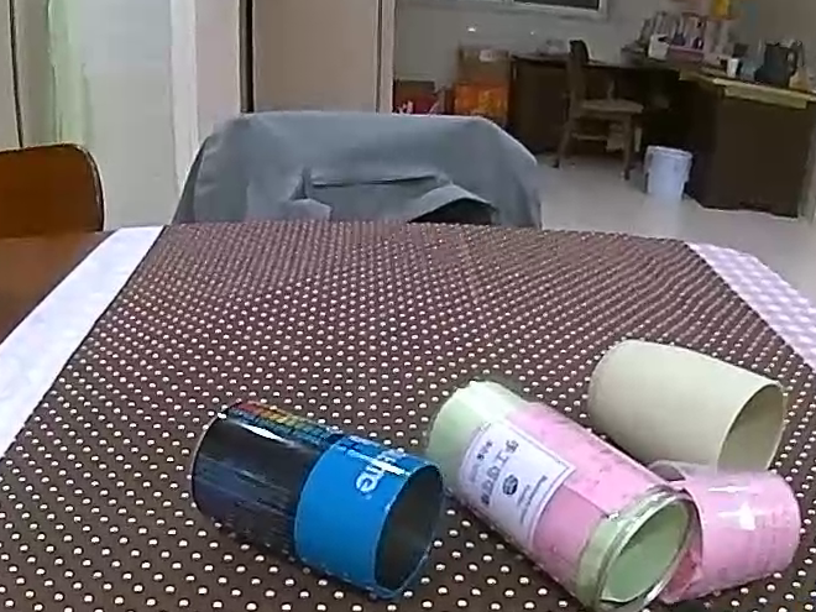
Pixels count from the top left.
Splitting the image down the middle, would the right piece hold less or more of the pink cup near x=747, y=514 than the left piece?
more
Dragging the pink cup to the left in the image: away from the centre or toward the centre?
toward the centre
